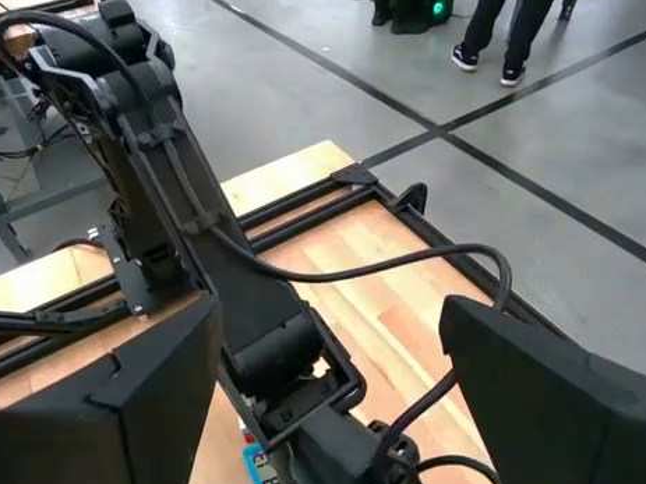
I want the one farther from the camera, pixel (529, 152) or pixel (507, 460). pixel (529, 152)
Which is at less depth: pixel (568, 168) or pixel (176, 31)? pixel (568, 168)
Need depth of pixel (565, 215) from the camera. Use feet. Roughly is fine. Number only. 7
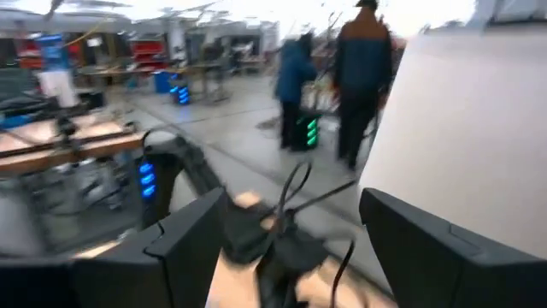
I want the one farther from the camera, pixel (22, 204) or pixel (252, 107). pixel (252, 107)
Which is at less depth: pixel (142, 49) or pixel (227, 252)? pixel (227, 252)
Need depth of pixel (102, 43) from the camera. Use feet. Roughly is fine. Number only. 18
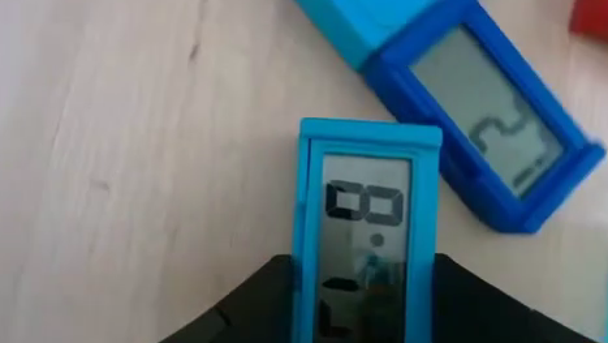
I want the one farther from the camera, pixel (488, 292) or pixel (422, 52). pixel (422, 52)
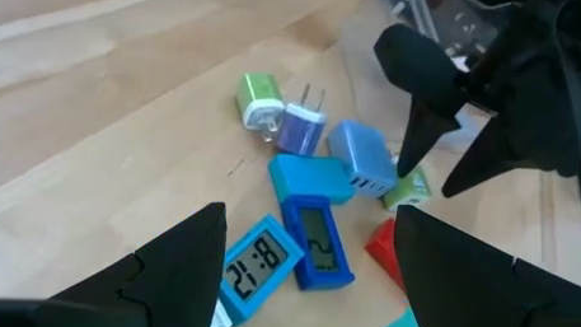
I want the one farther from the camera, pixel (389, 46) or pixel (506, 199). pixel (506, 199)
